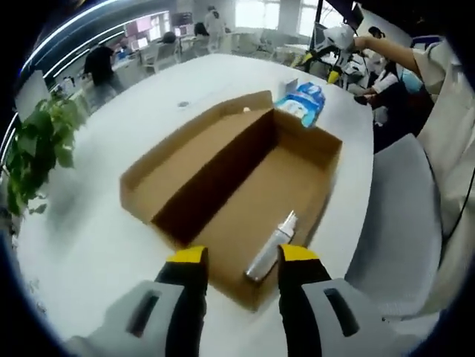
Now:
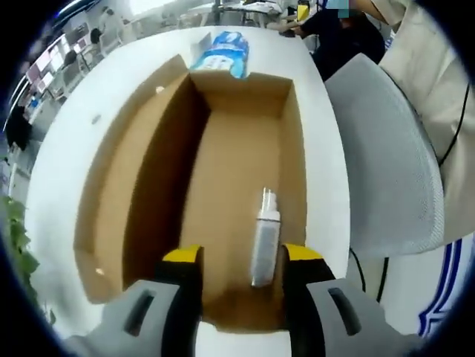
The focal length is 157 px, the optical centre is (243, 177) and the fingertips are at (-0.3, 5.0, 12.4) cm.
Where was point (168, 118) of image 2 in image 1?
[243, 137]
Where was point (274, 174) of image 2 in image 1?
[304, 205]
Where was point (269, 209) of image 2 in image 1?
[288, 226]
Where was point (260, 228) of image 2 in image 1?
[275, 236]
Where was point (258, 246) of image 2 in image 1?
[266, 248]
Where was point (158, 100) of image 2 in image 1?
[242, 117]
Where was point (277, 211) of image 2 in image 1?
[292, 230]
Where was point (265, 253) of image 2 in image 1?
[268, 255]
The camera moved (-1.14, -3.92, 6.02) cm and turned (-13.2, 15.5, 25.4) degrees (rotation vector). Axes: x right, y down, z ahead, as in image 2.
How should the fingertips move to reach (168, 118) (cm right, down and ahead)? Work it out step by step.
Same point in image 1: (243, 137)
Lens distortion: too large to triangulate
Depth by eye ≈ 16.4 cm
Right of the camera ≈ -8.9 cm
Down from the camera ≈ -7.0 cm
Offset = (right, down, depth) − fingertips = (-8.9, -7.0, 16.4) − (-0.3, 5.0, 12.4) = (-8.6, -12.0, 4.0) cm
Would closing now pinch that exact spot? no
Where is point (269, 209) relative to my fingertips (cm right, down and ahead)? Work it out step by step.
Same point in image 1: (288, 226)
Lens distortion: small
Corrected for the turn = (288, 226) rotated by (13.2, -15.5, -25.4) degrees = (252, 175)
Shift in y = 175 − 209 = -34 px
Pixels from centre = 175 − 177 = -2 px
Depth = (focal length × move down − pixels from centre × move ahead) / shift = (157 × (-3.92) − (-2) × 6.02) / (-34) = (-615.44 − (-12.04)) / (-34) = -603.4 / (-34) = 17.7 cm
Right of the camera ≈ 3.1 cm
Down from the camera ≈ 3.7 cm
Offset = (right, down, depth) − fingertips = (3.1, 3.7, 17.7) − (-0.3, 5.0, 12.4) = (3.4, -1.3, 5.3) cm
Would closing now pinch that exact spot? no
